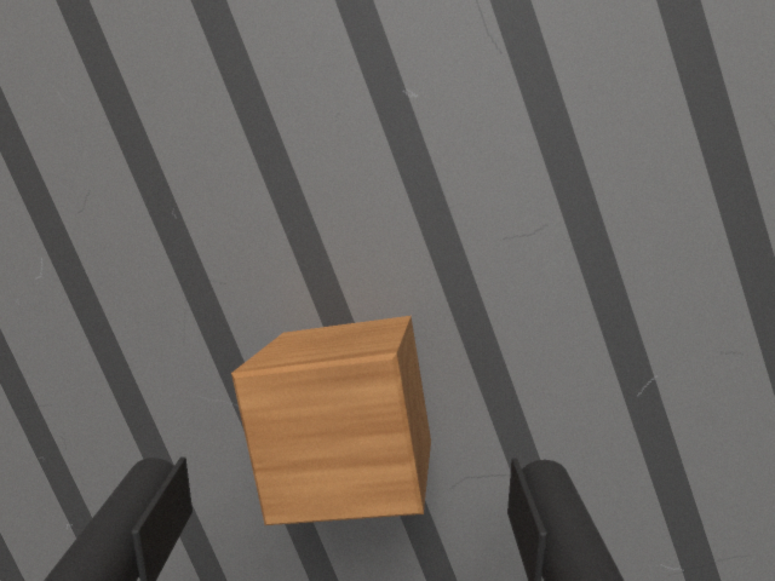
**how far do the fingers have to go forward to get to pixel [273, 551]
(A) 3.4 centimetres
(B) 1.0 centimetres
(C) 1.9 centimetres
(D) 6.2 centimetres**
(A) 3.4 centimetres

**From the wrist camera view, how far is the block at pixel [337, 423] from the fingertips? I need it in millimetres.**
18 millimetres

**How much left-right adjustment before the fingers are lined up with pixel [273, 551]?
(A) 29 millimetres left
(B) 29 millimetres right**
(A) 29 millimetres left

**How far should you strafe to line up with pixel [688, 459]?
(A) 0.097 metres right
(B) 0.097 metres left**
(A) 0.097 metres right

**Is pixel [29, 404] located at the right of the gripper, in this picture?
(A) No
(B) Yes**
(A) No

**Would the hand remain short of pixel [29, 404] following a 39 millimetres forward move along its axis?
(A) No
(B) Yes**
(B) Yes

